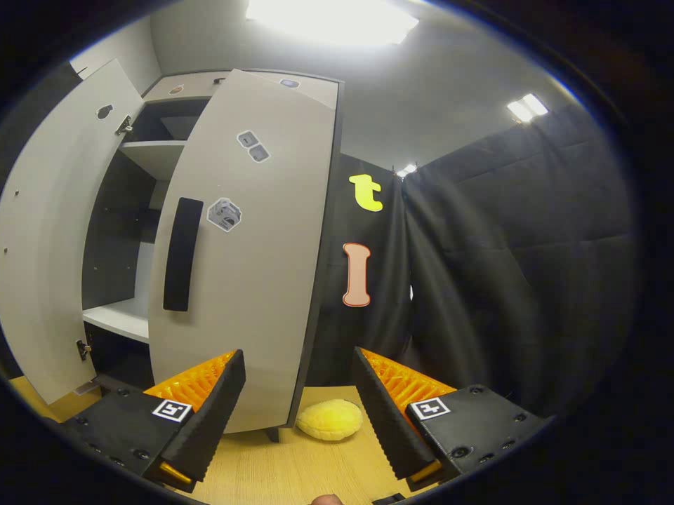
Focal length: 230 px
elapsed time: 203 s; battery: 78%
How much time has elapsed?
The elapsed time is 203 seconds.

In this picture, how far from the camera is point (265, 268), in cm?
32.0cm

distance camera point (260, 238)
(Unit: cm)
31.7cm

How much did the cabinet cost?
Can't tell from the photo.

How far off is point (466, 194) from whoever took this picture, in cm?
88.6cm

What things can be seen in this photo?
A cabinet with an open door and shelves, a soft yellow object, black curtains, yellow and pink cutout shapes, ceiling lights, a wooden surface and the gripper's two fingers.

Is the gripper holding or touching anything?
No, the gripper's jaws are open and there is nothing between them.

